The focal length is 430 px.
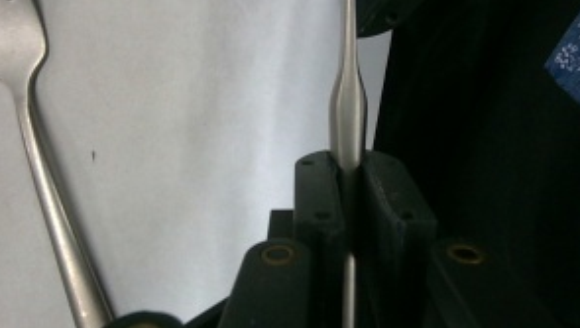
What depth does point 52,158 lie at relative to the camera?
14.7 cm

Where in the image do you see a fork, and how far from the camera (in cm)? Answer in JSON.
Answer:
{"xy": [6, 42], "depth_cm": 14.5}

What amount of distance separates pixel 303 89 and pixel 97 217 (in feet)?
0.281

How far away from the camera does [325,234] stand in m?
0.069

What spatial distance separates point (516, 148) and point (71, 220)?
18.9 centimetres

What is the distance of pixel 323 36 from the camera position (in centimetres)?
16.2

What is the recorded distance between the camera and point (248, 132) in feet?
0.516

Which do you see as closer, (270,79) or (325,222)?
(325,222)

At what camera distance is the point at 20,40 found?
0.145 m

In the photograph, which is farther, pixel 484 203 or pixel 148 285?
pixel 484 203

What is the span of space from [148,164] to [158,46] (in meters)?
0.042

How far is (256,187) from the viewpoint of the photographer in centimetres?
15.7

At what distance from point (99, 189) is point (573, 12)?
228 mm

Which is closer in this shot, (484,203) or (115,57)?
(115,57)

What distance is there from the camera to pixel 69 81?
0.486ft

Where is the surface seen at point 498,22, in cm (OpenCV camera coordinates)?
(10.9, -7.4, 21.6)

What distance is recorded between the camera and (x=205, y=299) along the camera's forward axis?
154 millimetres

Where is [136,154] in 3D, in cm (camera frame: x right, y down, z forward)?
(-5.3, -0.3, 15.1)
